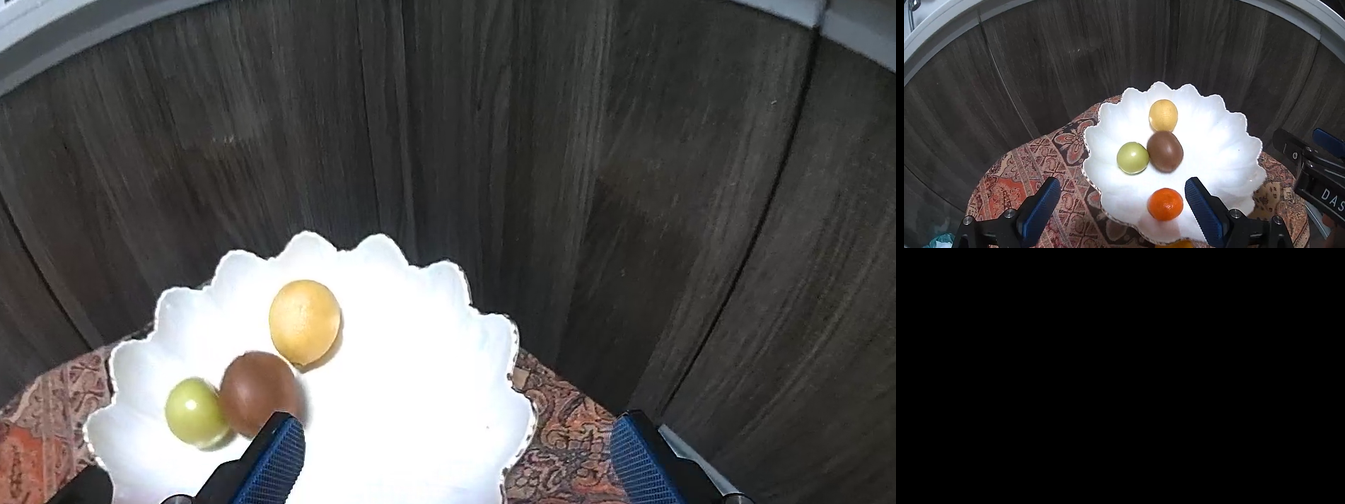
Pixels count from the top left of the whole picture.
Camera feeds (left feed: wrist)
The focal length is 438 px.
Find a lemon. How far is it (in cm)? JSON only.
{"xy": [304, 322], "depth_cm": 29.1}
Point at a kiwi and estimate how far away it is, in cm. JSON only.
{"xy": [258, 392], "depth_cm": 23.8}
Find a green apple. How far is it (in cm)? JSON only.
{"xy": [194, 412], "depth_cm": 23.4}
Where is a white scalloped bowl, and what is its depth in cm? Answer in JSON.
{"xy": [423, 487], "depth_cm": 24.4}
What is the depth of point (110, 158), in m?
0.29
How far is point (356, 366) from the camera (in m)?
0.32
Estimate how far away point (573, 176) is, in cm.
29.5
